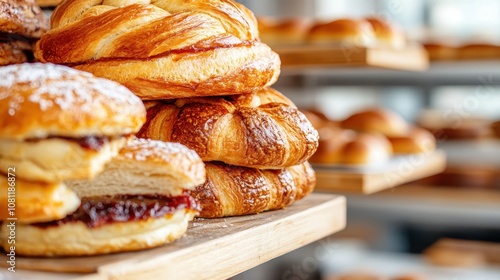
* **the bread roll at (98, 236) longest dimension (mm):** 109
